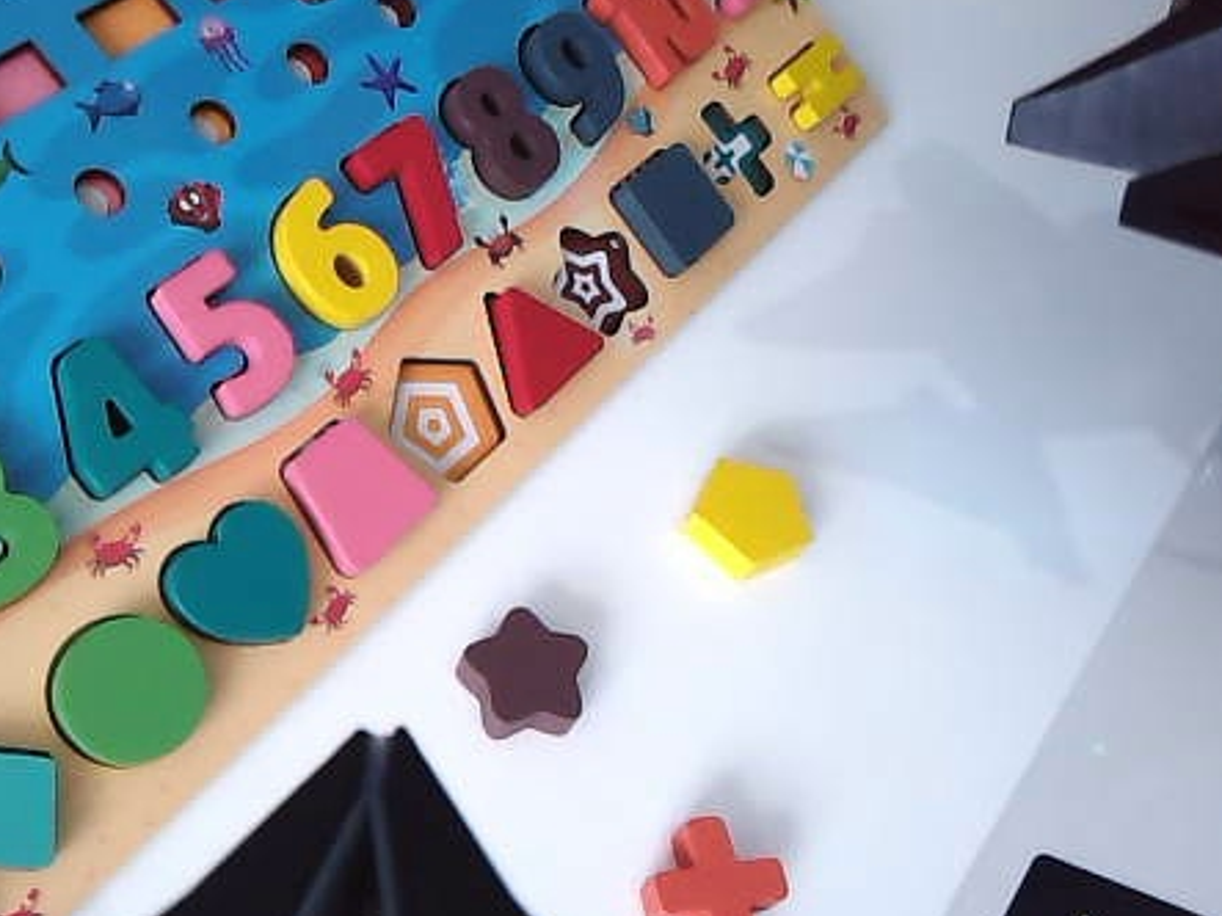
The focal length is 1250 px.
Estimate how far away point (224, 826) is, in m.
0.301
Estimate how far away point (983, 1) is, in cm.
52.9
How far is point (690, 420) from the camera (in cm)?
38.7
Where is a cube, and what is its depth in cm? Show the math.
Position in the image: (674, 205)
Opposite edges: (641, 163), (705, 249)
Size in pixels = sqrt((705 - 641)**2 + (249 - 163)**2) = 107 px
Actual size ~ 3.4 cm
Depth = focal length * actual size / size in pixels = 1250 * 3.4 / 107 = 39.7 cm
